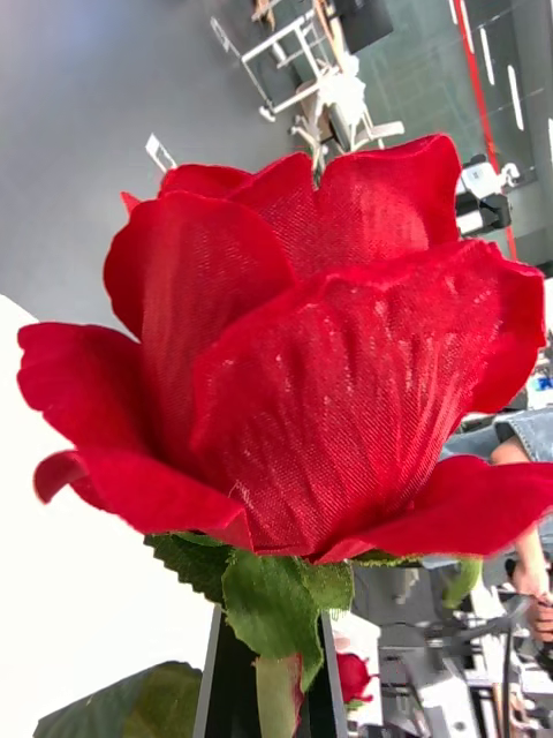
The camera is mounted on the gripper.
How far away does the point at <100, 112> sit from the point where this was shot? ~1.915 metres
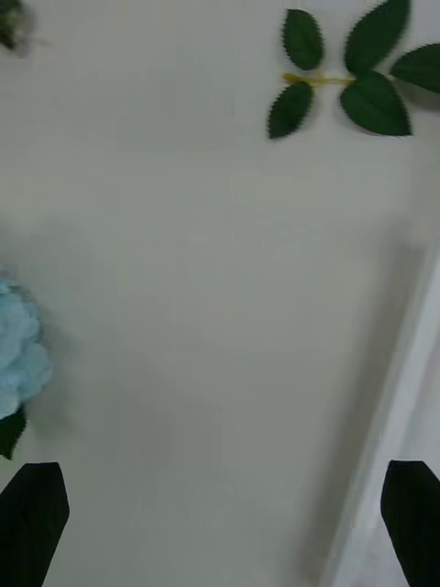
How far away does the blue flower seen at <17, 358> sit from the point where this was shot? ~0.326 metres
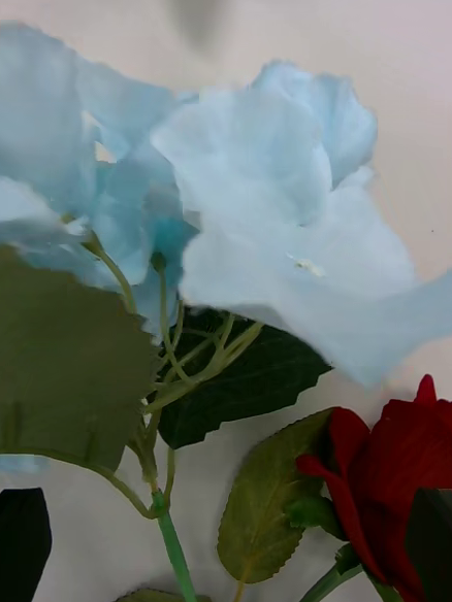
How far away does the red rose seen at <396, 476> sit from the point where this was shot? ~0.132 metres
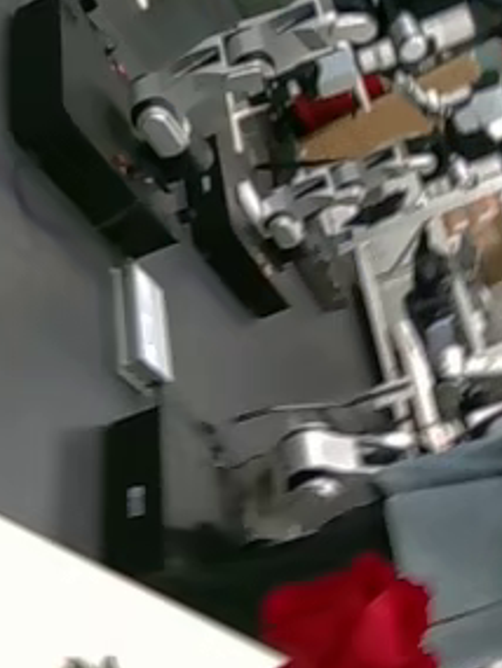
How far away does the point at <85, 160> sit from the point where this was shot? ~2.737 metres
